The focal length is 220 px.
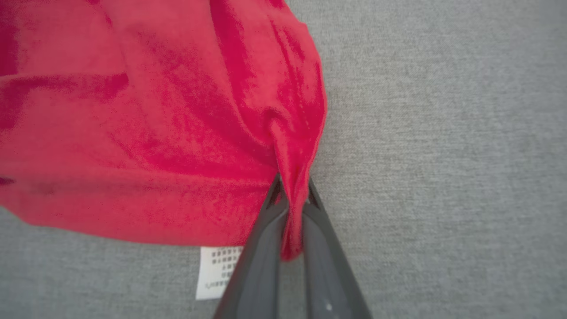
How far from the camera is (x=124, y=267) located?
9.4 centimetres

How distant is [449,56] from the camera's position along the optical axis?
0.121m

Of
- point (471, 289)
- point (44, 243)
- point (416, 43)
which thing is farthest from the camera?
point (416, 43)

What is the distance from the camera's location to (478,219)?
88mm

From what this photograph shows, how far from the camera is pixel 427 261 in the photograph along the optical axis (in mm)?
85

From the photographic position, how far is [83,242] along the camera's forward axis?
99mm

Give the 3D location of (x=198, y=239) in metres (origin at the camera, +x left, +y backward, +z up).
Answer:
(0.036, -0.093, -0.034)

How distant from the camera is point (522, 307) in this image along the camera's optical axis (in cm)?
7.6

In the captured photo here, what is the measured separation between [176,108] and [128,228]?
58 mm

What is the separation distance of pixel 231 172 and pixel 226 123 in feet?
0.072

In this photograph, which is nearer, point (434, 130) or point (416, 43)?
point (434, 130)

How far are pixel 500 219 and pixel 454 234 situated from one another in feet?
0.071

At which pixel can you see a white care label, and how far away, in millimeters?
(216, 270), 90 millimeters

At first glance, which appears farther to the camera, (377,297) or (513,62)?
(513,62)

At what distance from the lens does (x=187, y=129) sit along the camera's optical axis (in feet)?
0.331

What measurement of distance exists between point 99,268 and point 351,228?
0.112 metres

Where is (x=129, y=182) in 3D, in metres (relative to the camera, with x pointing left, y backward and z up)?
(0.069, -0.097, -0.010)

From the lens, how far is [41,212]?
0.100 meters
